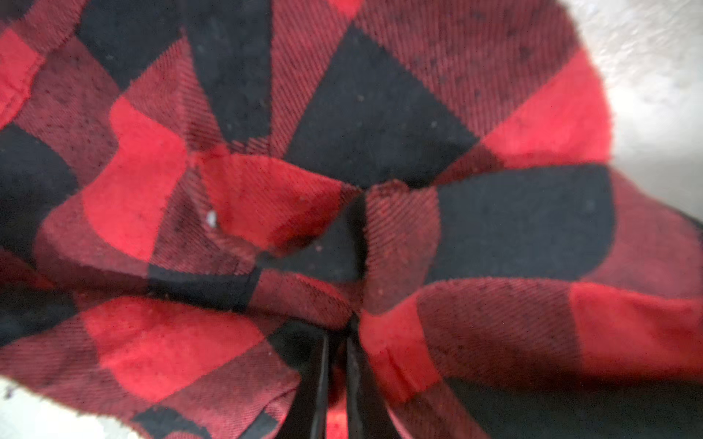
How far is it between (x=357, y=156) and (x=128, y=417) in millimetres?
116

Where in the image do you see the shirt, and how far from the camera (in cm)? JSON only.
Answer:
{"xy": [380, 113], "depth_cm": 7.0}

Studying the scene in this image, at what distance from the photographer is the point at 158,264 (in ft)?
0.281

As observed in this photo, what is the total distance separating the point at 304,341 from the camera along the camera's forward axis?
0.093 m

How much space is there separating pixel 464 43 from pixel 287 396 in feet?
0.390

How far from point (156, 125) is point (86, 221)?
40mm

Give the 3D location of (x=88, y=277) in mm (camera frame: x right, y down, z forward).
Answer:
(-90, 22, 88)

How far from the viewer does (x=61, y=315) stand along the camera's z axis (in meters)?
0.084

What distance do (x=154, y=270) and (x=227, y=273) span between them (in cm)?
2.5

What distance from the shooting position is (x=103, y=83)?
3.10 inches

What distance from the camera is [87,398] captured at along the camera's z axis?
8.3 centimetres

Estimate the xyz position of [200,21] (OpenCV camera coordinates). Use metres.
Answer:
(-0.037, -0.049, 0.067)

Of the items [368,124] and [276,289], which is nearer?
[368,124]

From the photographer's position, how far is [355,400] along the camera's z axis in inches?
2.99

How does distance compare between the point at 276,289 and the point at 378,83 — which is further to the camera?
the point at 276,289

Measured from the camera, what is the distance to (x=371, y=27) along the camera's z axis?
0.212ft

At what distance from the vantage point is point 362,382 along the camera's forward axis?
2.86 inches
